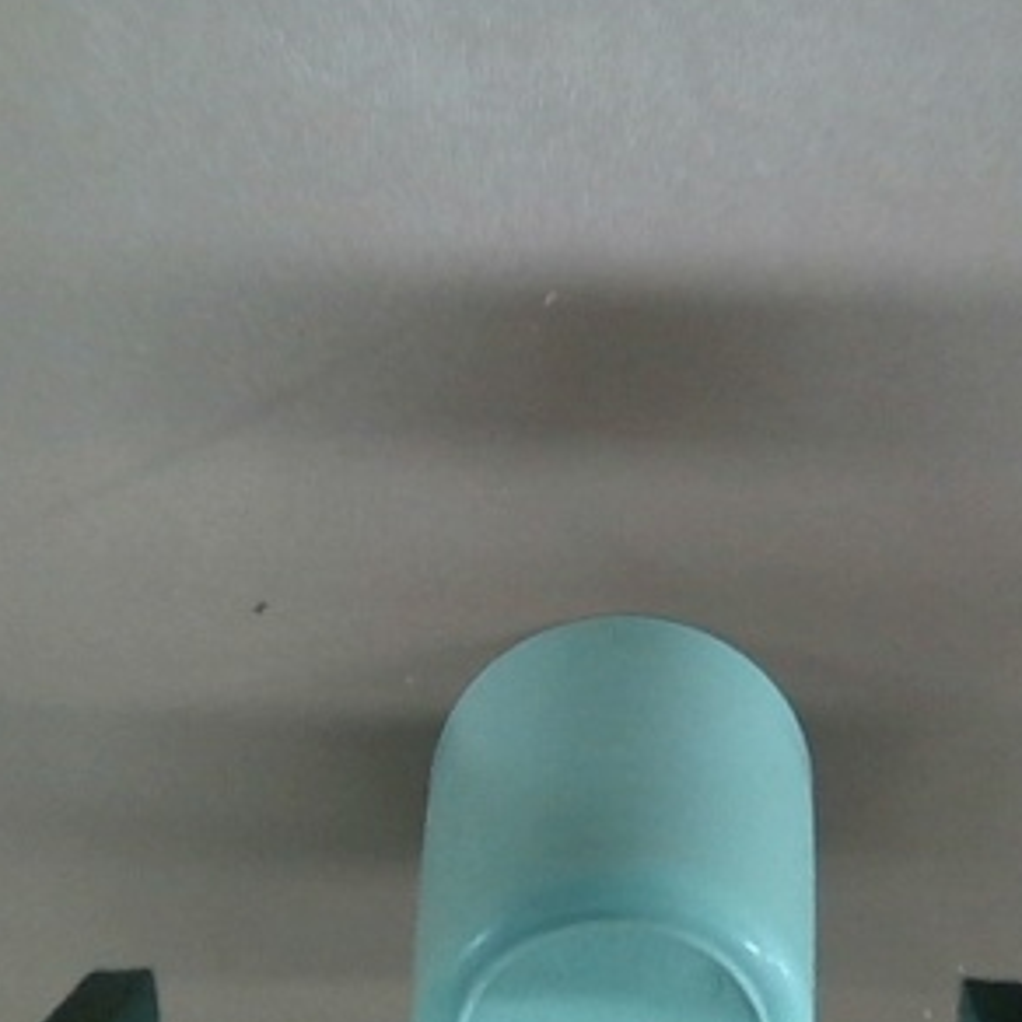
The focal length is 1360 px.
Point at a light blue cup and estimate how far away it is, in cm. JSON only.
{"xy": [621, 908], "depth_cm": 18.0}
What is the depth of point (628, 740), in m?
0.220
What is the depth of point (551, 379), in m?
0.251
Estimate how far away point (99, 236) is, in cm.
24.2
